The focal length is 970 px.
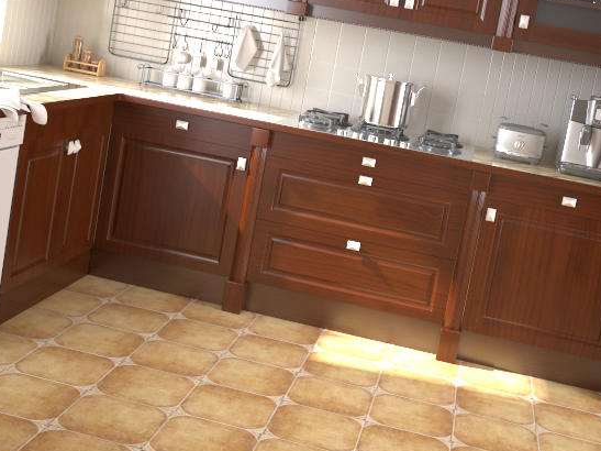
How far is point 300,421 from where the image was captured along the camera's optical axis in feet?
10.4

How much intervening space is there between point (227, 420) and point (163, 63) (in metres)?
2.08

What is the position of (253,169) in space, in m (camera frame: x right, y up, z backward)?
(-0.19, 0.23, -3.98)

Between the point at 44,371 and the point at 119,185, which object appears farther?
the point at 119,185

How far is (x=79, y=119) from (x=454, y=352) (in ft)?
5.70

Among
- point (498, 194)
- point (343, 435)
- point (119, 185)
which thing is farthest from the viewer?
point (119, 185)

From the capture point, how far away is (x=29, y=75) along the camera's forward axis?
13.2ft

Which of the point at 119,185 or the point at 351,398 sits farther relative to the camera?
the point at 119,185

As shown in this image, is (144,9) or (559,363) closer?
(559,363)

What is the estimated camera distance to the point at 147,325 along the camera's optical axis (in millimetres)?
3777

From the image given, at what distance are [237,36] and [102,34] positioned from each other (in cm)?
69

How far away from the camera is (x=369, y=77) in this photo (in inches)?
160

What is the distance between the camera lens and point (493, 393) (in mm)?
3705

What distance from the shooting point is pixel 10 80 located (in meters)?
3.98

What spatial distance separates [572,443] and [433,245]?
937 millimetres

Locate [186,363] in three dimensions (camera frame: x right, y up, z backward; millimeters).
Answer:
(-399, -477, -3466)

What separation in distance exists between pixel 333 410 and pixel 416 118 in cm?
162

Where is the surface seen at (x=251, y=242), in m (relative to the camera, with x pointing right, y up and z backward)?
(-0.20, -0.07, -4.06)

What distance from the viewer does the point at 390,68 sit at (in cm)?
439

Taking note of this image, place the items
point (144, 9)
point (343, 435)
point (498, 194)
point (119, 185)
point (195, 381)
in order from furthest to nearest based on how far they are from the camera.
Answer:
point (144, 9), point (119, 185), point (498, 194), point (195, 381), point (343, 435)

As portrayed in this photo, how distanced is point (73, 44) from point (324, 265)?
5.64 feet

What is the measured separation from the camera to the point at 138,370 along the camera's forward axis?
11.0ft

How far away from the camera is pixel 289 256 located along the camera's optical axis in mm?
4041
